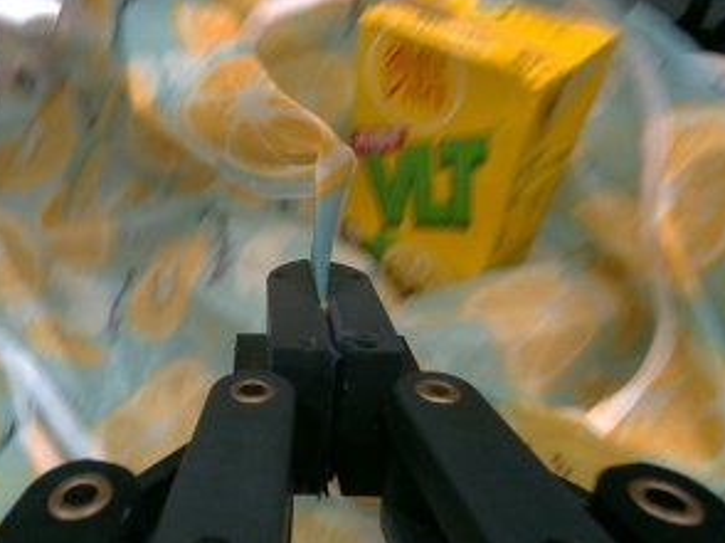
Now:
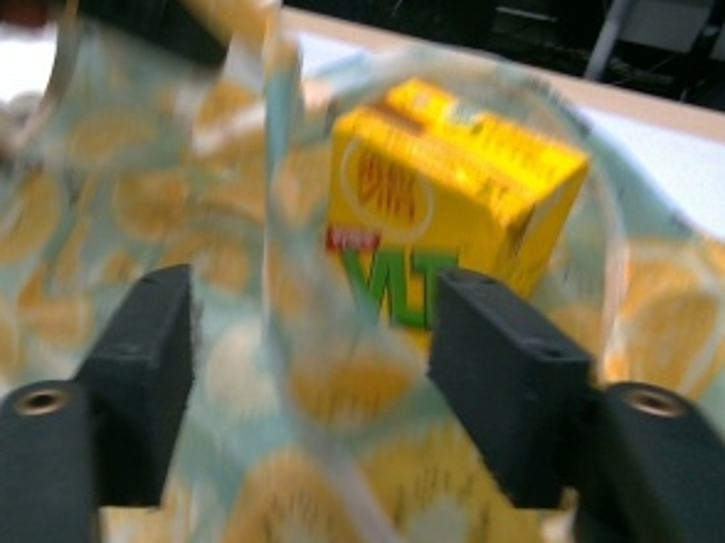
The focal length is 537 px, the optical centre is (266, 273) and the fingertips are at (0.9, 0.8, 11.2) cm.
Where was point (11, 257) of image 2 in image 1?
[30, 184]
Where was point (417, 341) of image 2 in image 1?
[441, 239]
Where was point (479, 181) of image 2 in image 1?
[511, 53]
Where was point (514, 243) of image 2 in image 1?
[543, 120]
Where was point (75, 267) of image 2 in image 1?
[96, 186]
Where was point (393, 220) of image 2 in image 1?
[420, 112]
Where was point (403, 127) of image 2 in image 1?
[431, 14]
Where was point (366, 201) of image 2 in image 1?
[392, 95]
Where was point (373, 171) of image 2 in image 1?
[401, 61]
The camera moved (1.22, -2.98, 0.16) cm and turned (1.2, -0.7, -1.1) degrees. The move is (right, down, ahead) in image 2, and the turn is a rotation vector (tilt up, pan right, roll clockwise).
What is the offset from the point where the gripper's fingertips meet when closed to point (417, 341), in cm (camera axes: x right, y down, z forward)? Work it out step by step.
In image 1: (441, 239)
Lens distortion: small
Corrected for the turn = (441, 239) rotated by (-1.2, 0.7, 1.1) degrees = (449, 254)
Parallax in y = 254 - 341 = -87 px
Pixels from centre = 254 - 273 = -19 px
Depth = (focal length * move down - pixels from centre * move ahead) / parallax = (537 * (-2.98) - (-19) * 0.16) / (-87) = (-1600.26 - (-3.04)) / (-87) = -1597.22 / (-87) = 18.4 cm
Right of the camera = (x - centre x) * depth / focal length = (417 - 266) * 18.4 / 537 = 5.2 cm
Down from the camera = (y - centre y) * depth / focal length = (341 - 273) * 18.4 / 537 = 2.3 cm
Offset = (right, down, depth) - fingertips = (5.2, 2.3, 18.4) - (0.9, 0.8, 11.2) = (4.3, 1.5, 7.2) cm
Is that point where the fingertips would close? no
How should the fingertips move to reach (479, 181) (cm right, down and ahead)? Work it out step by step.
In image 1: (511, 53)
Lens distortion: small
Corrected for the turn = (511, 53) rotated by (-1.2, 0.7, 1.1) degrees = (521, 70)
Parallax in y = 70 - 181 = -111 px
Pixels from centre = 70 - 273 = -203 px
Depth = (focal length * move down - pixels from centre * move ahead) / parallax = (537 * (-2.98) - (-203) * 0.16) / (-111) = (-1600.26 - (-32.48)) / (-111) = -1567.78 / (-111) = 14.1 cm
Right of the camera = (x - centre x) * depth / focal length = (479 - 266) * 14.1 / 537 = 5.6 cm
Down from the camera = (y - centre y) * depth / focal length = (181 - 273) * 14.1 / 537 = -2.4 cm
Offset = (right, down, depth) - fingertips = (5.6, -2.4, 14.1) - (0.9, 0.8, 11.2) = (4.7, -3.2, 2.9) cm
Is that point where the fingertips would close? no
